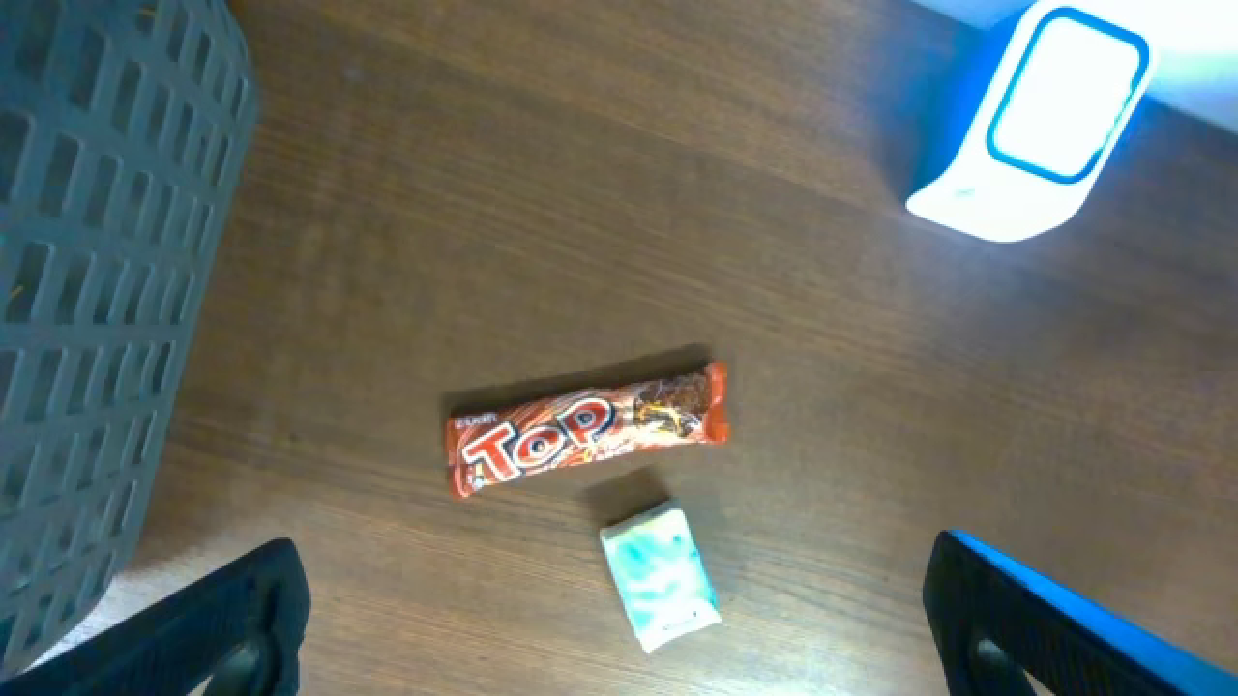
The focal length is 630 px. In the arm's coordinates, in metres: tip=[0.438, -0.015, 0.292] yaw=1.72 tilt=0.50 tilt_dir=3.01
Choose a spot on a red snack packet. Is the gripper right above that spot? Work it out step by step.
Red snack packet: at (565, 432)
Going straight down, the gripper lands at: (546, 416)
Offset right in the image: about 0.011 m
Offset up in the image: about -0.009 m
Image right, in the arm's axes = (cos(yaw), sin(yaw)) = (cos(1.72), sin(1.72)) = (-0.149, 0.989)
Image up, in the arm's axes = (-sin(yaw), cos(yaw)) = (-0.989, -0.149)
Move = offset right * image right + offset up * image up = 0.011 * (-0.149, 0.989) + (-0.009) * (-0.989, -0.149) = (0.007, 0.012) m
New position = tip + move = (0.438, -0.015) + (0.007, 0.012) = (0.445, -0.003) m
Length of the move = sqrt(0.007^2 + 0.012^2) = 0.014 m
Lined up (within 0.02 m)? 0.014 < 0.02, so yes
